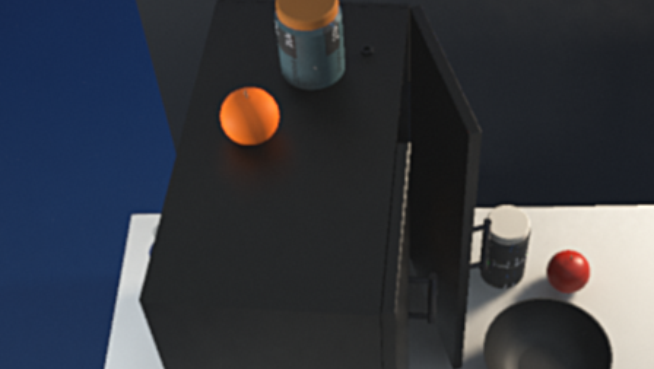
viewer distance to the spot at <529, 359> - 5.0 ft
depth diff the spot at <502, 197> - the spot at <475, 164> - 3.5 ft
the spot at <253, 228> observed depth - 3.5 ft
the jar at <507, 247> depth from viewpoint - 5.0 ft
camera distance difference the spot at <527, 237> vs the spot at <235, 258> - 1.6 ft
